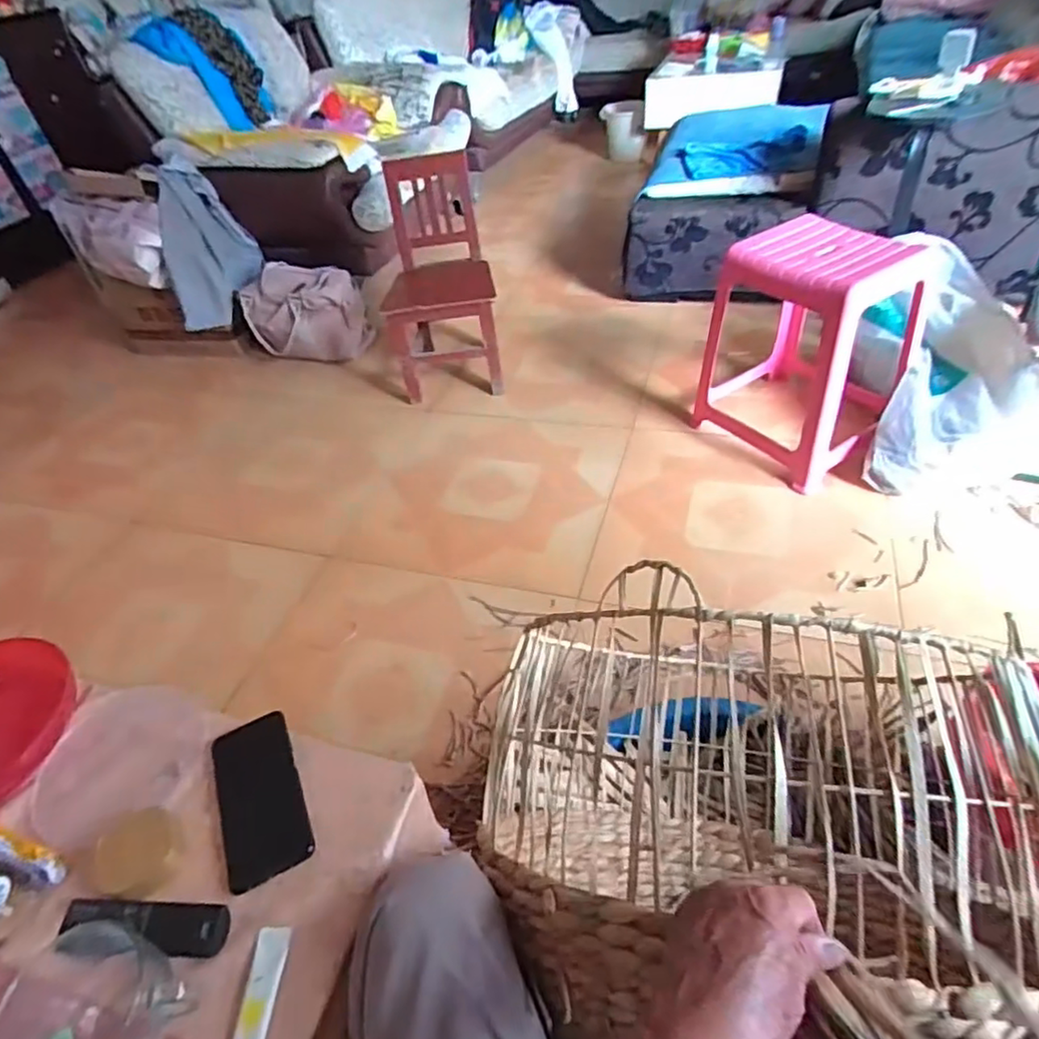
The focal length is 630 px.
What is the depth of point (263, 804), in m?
0.607
